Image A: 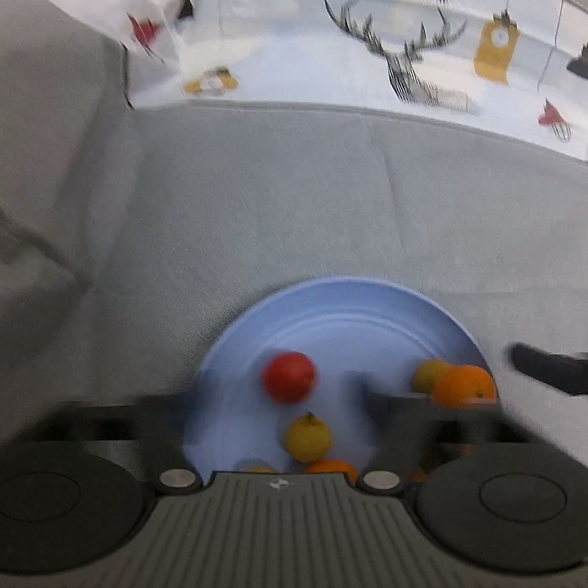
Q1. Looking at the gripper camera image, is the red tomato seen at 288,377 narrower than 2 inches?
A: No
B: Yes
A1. B: Yes

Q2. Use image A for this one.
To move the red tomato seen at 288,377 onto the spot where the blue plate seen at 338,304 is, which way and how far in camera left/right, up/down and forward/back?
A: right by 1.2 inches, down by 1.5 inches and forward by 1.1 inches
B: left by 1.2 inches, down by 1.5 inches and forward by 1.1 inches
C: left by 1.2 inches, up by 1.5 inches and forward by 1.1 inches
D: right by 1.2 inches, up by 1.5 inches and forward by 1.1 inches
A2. D: right by 1.2 inches, up by 1.5 inches and forward by 1.1 inches

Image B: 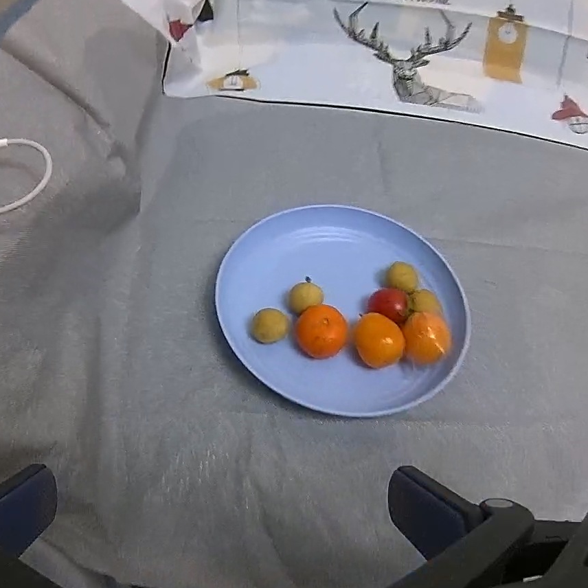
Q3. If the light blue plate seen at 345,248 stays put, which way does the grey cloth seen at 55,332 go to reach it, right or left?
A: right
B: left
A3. A: right

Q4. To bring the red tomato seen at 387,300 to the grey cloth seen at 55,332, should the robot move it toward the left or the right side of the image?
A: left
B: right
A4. A: left

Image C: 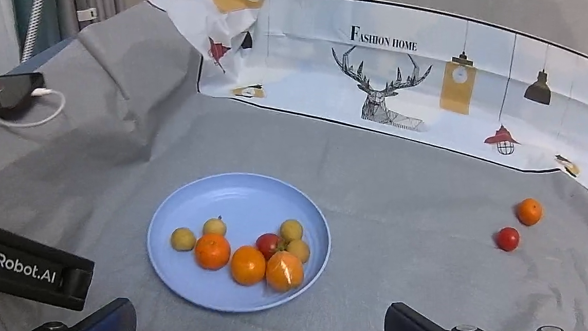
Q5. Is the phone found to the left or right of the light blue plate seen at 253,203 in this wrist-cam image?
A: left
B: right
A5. A: left

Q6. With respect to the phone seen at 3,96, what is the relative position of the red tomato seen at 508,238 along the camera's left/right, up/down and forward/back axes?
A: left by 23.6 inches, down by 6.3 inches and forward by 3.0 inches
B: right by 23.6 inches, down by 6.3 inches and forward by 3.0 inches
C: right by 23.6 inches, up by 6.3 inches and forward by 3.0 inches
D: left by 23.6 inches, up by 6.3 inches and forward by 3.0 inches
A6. B: right by 23.6 inches, down by 6.3 inches and forward by 3.0 inches

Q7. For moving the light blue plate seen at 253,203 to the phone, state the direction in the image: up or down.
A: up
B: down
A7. A: up

